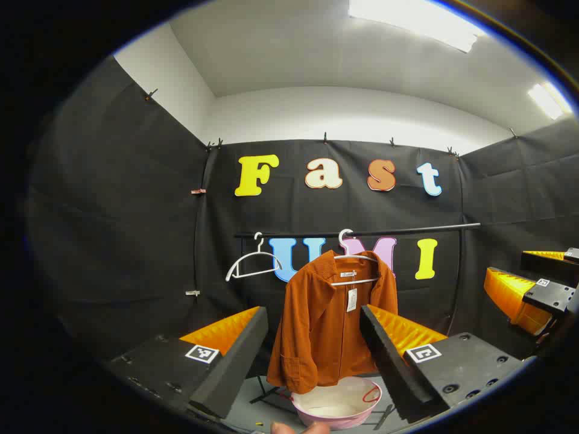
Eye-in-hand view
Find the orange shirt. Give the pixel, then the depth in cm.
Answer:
(328, 325), 55.3 cm
